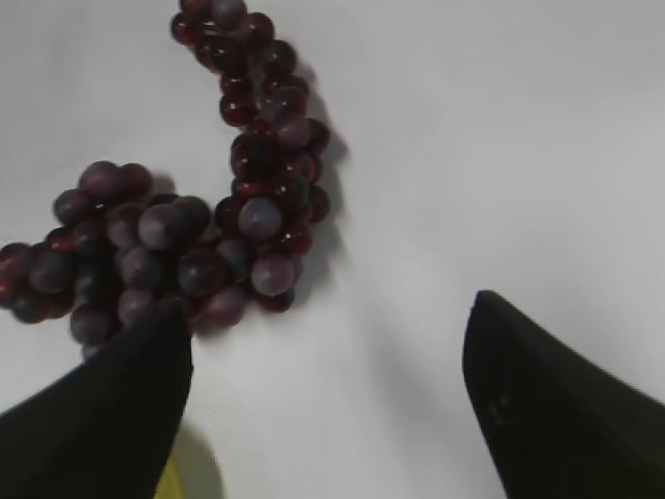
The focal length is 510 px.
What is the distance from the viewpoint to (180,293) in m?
0.216

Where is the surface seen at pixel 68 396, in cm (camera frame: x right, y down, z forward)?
(-4.1, 2.5, 7.9)

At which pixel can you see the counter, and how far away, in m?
(498,156), 0.264 m

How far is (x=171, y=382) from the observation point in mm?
108

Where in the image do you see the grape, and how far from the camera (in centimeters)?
[197, 225], 21.4 centimeters

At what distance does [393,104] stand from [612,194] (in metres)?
0.119

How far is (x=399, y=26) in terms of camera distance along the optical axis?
0.921ft

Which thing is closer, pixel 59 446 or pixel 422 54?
pixel 59 446

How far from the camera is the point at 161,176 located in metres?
0.279

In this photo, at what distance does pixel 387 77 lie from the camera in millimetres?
277

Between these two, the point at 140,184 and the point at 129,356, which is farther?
the point at 140,184

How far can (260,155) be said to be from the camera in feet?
0.731

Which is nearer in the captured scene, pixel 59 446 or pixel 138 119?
pixel 59 446

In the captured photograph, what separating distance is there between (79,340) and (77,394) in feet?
0.538

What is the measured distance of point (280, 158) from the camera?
0.737 feet

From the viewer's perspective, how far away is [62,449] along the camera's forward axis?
2.61 inches

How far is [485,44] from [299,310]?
0.564 feet

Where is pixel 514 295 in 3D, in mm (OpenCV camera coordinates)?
(88, 32, 252)

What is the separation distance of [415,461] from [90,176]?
0.668ft
